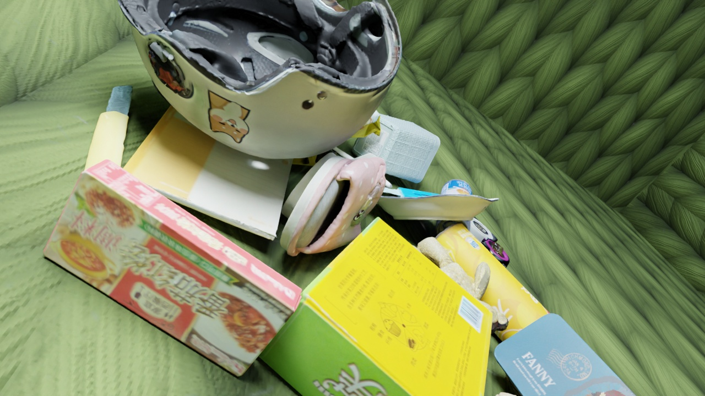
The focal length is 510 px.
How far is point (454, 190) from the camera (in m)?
0.803
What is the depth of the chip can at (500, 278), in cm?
64.7
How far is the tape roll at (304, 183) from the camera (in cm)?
54.4
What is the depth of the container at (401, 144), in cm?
85.6
